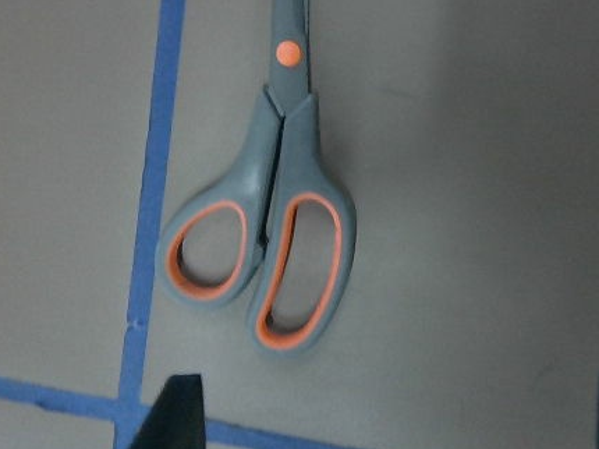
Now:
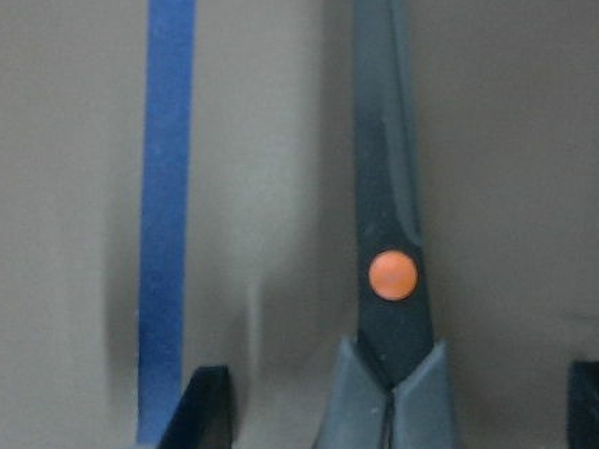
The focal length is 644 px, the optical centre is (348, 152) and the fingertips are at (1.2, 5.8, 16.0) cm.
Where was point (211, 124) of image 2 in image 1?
out of view
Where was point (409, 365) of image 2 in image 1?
[293, 102]
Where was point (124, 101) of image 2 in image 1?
out of view
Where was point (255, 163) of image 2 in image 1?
out of view
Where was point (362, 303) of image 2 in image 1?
[271, 67]
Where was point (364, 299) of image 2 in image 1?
[272, 65]
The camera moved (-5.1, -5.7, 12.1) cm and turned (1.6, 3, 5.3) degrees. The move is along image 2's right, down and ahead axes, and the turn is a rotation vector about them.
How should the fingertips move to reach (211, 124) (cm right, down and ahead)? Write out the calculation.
Match in image 1: out of view, so can't triangulate
Estimated depth: about 14.5 cm
Right of the camera = (x - centre x) * depth / focal length = (211 - 348) * 14.5 / 644 = -3.1 cm
Down from the camera = (y - centre y) * depth / focal length = (124 - 152) * 14.5 / 644 = -0.6 cm
From the fingertips = (right, down, depth) - fingertips = (-3.1, -0.6, 14.5) - (1.2, 5.8, 16.0) = (-4.3, -6.4, -1.5) cm
Between the fingers? no
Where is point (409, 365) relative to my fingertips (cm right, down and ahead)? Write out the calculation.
Match in image 1: (293, 102)
Lens distortion: small
Corrected for the turn = (293, 102) rotated by (-1.6, -3, -5.3) degrees = (255, 127)
Disparity in y = 127 - 365 = -238 px
Pixels from centre = 127 - 152 = -25 px
Depth = (focal length * move down - pixels from centre * move ahead) / disparity = (644 * (-5.7) - (-25) * 12.1) / (-238) = (-3670.8 - (-302.5)) / (-238) = -3368.3 / (-238) = 14.2 cm
Right of the camera = (x - centre x) * depth / focal length = (409 - 348) * 14.2 / 644 = 1.3 cm
Down from the camera = (y - centre y) * depth / focal length = (365 - 152) * 14.2 / 644 = 4.7 cm
From the fingertips = (right, down, depth) - fingertips = (1.3, 4.7, 14.2) - (1.2, 5.8, 16.0) = (0.1, -1.1, -1.8) cm
Between the fingers? maybe
